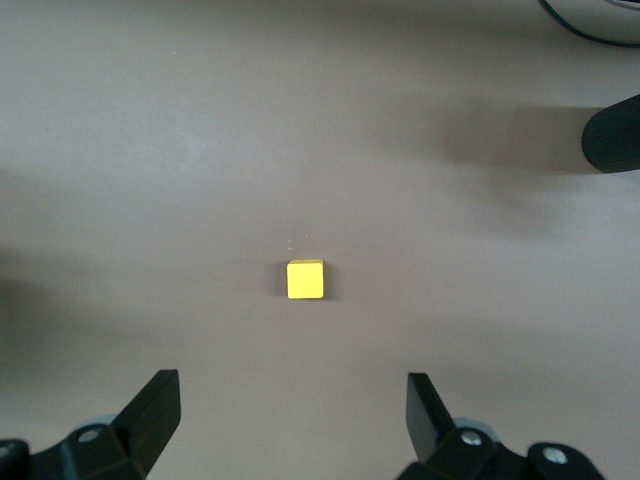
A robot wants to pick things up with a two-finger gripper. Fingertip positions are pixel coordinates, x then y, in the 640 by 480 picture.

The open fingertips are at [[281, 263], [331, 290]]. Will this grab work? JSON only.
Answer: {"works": true}

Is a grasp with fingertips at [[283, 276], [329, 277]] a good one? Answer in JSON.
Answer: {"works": true}

